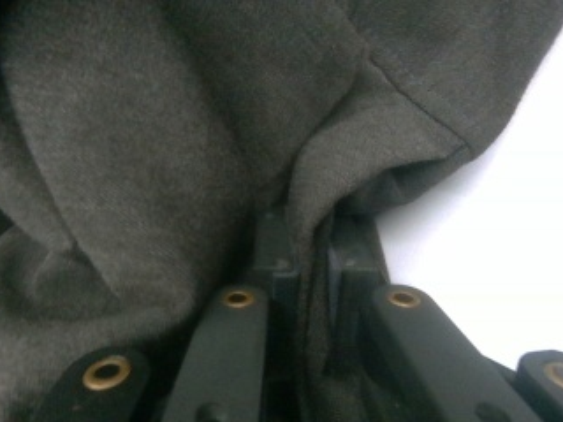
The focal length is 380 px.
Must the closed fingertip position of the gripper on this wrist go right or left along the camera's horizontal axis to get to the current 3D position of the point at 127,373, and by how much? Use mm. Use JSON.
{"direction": "left", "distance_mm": 26}

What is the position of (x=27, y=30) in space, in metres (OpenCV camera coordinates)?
(-0.049, -0.035, 0.071)

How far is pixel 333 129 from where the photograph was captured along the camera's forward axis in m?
0.102

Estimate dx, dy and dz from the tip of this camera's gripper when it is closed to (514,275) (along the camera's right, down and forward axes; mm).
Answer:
(66, 13, 5)

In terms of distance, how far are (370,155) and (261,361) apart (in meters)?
0.057

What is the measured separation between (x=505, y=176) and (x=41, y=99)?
0.385 feet

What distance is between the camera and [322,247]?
9.3cm

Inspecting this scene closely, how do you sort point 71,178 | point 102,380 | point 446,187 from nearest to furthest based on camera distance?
point 102,380 → point 71,178 → point 446,187

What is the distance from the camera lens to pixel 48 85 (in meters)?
0.072

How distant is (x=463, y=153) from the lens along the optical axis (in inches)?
3.81

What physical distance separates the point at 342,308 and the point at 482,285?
62mm

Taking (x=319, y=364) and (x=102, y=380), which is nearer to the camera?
(x=102, y=380)

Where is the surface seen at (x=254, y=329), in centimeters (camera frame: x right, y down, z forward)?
(-0.4, 1.9, 6.2)

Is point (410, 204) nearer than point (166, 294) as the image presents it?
No

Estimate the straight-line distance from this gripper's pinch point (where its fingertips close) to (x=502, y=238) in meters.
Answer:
0.064

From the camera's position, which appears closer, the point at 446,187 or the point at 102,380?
the point at 102,380

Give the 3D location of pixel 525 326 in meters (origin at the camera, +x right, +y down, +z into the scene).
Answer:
(0.070, 0.033, 0.112)

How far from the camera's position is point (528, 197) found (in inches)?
4.69

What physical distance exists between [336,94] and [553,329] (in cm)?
8.9

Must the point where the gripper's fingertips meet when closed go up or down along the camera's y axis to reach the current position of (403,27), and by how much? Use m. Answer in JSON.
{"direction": "up", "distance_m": 0.056}

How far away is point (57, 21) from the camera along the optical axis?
7.1 centimetres

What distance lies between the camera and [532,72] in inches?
3.86

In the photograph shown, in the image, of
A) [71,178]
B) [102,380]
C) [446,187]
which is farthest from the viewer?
[446,187]

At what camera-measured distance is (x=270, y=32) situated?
95 mm

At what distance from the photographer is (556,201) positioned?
117 mm

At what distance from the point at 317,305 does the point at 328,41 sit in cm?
6.6

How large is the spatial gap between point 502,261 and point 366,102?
6.4 centimetres
